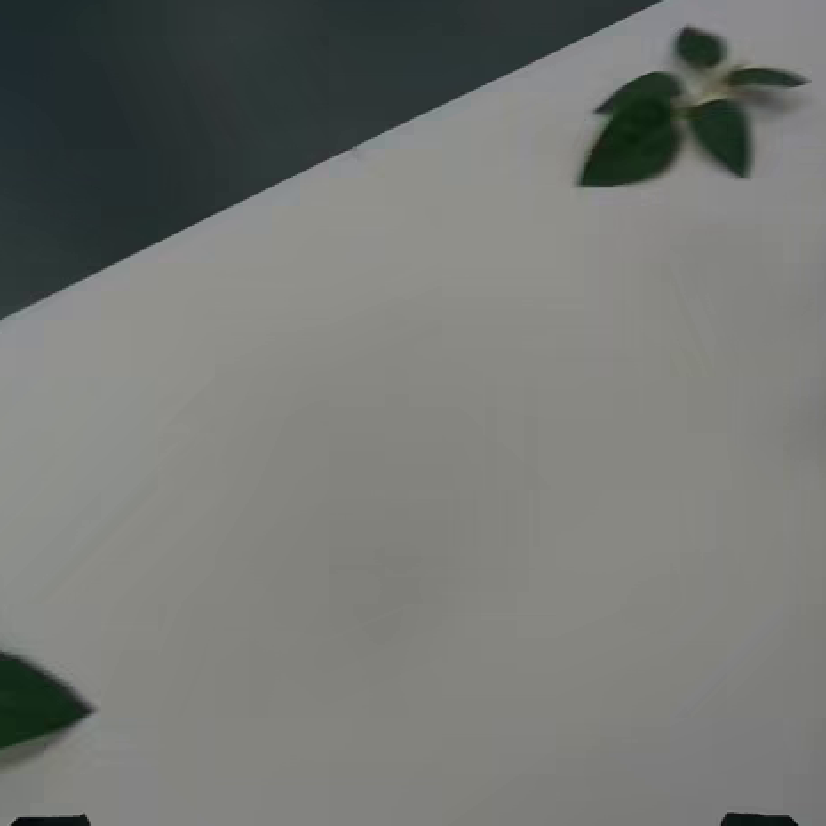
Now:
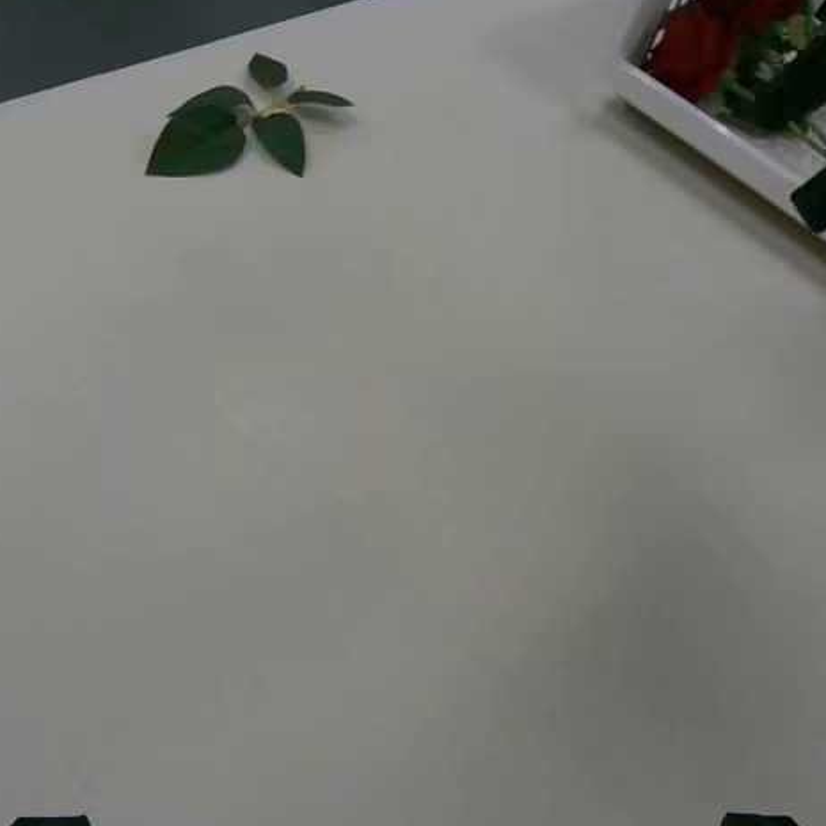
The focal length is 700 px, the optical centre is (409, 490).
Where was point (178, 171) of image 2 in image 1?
[613, 179]
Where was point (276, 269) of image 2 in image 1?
[728, 295]
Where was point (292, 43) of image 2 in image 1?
[721, 9]
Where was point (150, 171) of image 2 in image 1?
[584, 181]
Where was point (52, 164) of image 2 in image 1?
[485, 178]
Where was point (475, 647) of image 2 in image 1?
out of view
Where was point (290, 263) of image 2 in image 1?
[744, 288]
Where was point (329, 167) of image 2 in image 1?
[777, 164]
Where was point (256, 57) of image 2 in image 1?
[686, 33]
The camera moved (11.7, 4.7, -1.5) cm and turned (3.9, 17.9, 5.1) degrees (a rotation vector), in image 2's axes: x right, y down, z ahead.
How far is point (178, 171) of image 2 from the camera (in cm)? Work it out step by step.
Same point in image 1: (613, 179)
Lens distortion: small
With the camera's turn undone = (613, 179) rotated by (-3.9, -17.9, -5.1) degrees = (362, 238)
Shift in x = 362 - 178 = 184 px
Pixels from centre = 362 - 409 = -47 px
Depth = (focal length * move right - pixels from centre * move ahead) / shift = (700 * 11.7 - (-47) * (-1.5)) / 184 = (8190 - 70.5) / 184 = 8119.5 / 184 = 44.1 cm
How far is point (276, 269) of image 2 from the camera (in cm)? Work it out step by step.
Same point in image 1: (728, 295)
Lens distortion: small
With the camera's turn undone = (728, 295) rotated by (-3.9, -17.9, -5.1) degrees = (473, 344)
Shift in x = 473 - 276 = 197 px
Pixels from centre = 473 - 409 = 64 px
Depth = (focal length * move right - pixels from centre * move ahead) / shift = (700 * 11.7 - 64 * (-1.5)) / 197 = (8190 - (-96)) / 197 = 8286 / 197 = 42.1 cm
